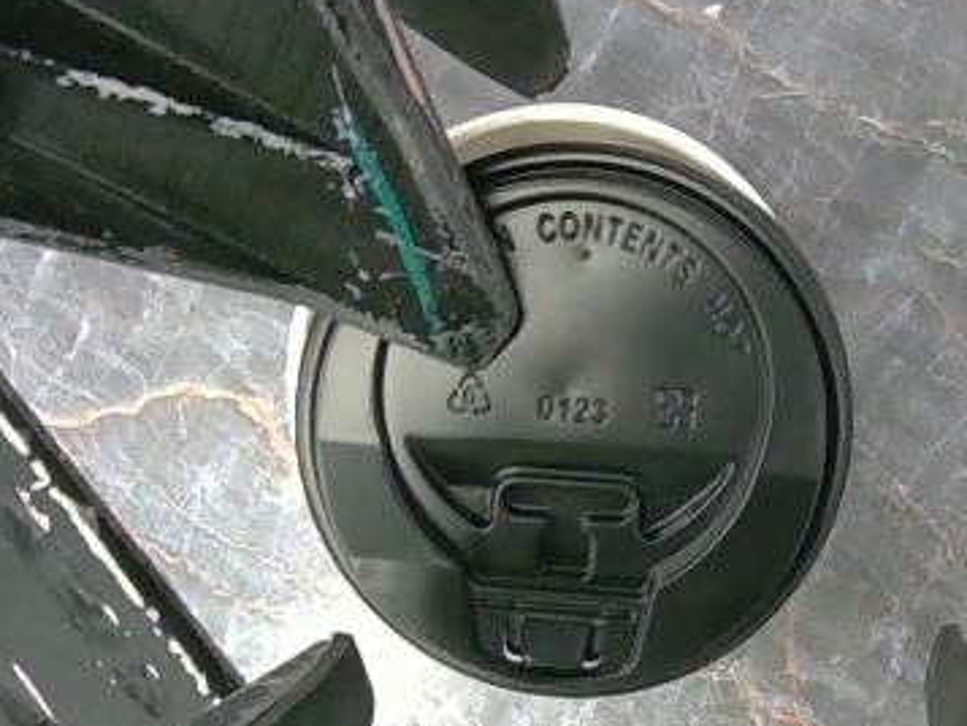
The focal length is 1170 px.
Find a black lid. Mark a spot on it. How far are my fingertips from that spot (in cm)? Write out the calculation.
Where the fingertips would meet: pixel (645, 664), depth ≈ 15.0 cm
Black lid: pixel (572, 499), depth ≈ 17.8 cm
Ahead = object depth − fingertip depth = 17.8 − 15.0 = 2.8 cm
Right of the fingertips ≈ -1.1 cm
Down from the fingertips ≈ -2.2 cm
Distance = √(ahead² + right² + down²) = √(2.8² + (-1.1)² + (-2.2)²) = 3.7 cm
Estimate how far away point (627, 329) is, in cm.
17.5
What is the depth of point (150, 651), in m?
0.313
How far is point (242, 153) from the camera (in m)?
0.145
